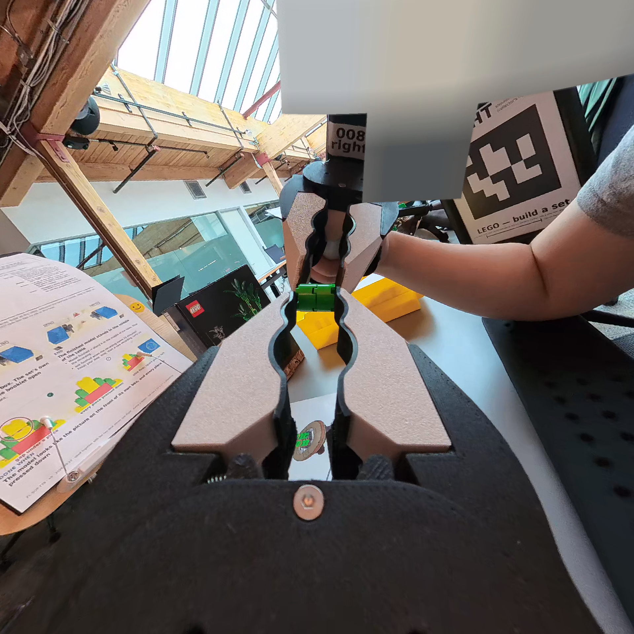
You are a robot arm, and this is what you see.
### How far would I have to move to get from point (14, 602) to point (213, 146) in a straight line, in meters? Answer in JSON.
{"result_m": 5.85}

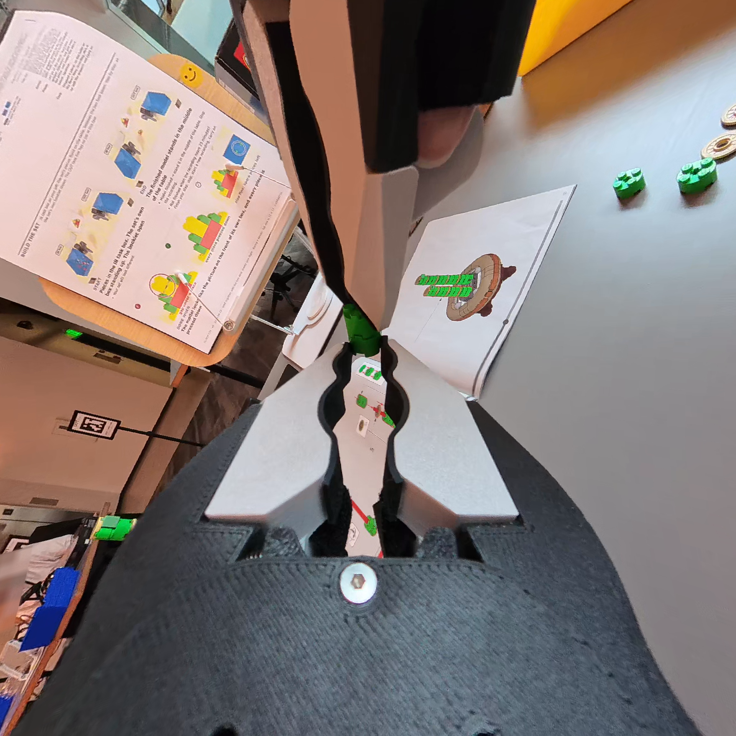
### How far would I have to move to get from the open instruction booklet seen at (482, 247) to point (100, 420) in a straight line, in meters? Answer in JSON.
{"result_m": 3.26}

